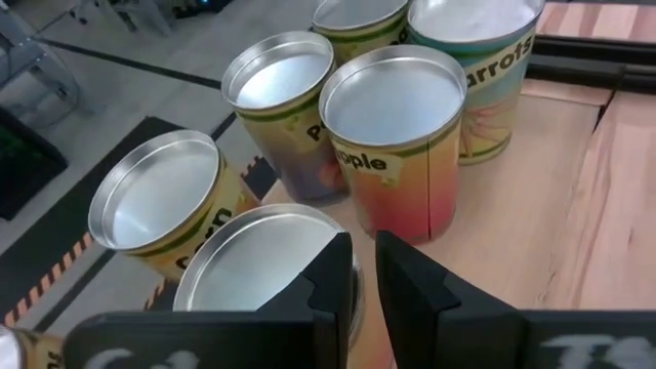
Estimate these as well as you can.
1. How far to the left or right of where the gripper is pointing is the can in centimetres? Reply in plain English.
Lining my fingers up with the can takes a sideways move of 4.0 cm left.
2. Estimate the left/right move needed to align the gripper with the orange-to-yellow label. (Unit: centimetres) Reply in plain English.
The lateral shift required before the jaws line up with the orange-to-yellow label is 2.2 cm right.
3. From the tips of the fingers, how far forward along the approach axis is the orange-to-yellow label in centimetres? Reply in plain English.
The orange-to-yellow label lies ahead of the gripper tips, along the gripper axis, by 5.3 cm.
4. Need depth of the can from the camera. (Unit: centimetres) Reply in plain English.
Measured from the camera, the can is 13.2 cm away.
